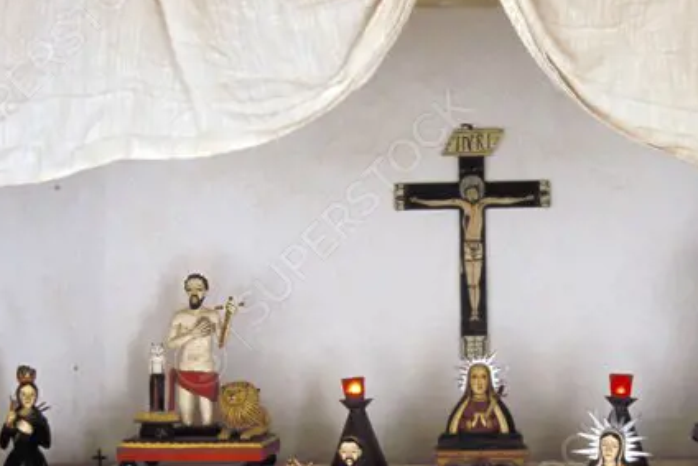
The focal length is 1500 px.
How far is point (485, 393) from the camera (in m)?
4.293
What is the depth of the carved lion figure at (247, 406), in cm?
430.5
